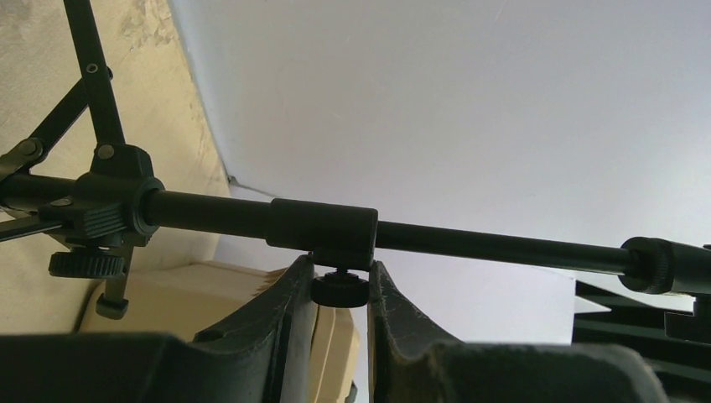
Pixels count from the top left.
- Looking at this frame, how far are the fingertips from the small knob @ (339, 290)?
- 0.020 meters
